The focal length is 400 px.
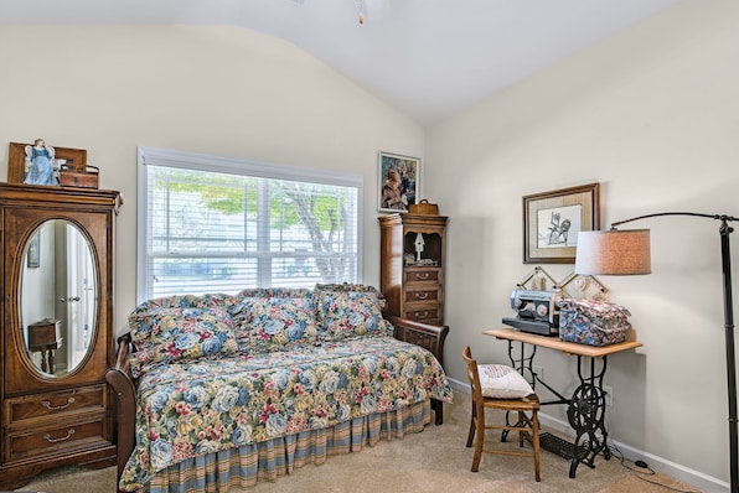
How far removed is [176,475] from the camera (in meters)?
2.07

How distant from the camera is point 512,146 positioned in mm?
3377

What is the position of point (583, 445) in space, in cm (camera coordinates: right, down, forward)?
(137, 128, 254)

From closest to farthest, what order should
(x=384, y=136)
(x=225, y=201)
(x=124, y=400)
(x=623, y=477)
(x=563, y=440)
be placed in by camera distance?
(x=124, y=400), (x=623, y=477), (x=563, y=440), (x=225, y=201), (x=384, y=136)

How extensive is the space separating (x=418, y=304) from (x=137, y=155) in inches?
103

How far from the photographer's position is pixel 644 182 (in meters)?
2.48

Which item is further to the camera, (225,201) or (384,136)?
(384,136)

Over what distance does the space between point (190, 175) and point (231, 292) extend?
0.99 metres

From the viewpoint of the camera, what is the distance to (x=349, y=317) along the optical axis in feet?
10.8

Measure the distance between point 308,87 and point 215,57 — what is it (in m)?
0.80

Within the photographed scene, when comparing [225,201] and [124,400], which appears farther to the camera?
[225,201]

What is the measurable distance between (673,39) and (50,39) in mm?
3898

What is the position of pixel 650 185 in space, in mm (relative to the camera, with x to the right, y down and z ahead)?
(1723, -375, 2451)

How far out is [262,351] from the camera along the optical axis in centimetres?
286

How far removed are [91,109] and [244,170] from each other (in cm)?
109

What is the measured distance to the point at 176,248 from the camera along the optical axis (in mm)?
3126

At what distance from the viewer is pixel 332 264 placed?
12.6 feet

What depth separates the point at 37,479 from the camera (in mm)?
2257

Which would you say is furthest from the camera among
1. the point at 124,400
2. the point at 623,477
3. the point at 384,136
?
the point at 384,136

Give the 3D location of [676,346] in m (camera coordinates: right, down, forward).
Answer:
(1.79, 0.58, 2.32)

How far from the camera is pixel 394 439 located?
277 cm

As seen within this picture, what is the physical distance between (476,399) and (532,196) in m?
1.67

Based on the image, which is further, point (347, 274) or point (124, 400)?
point (347, 274)
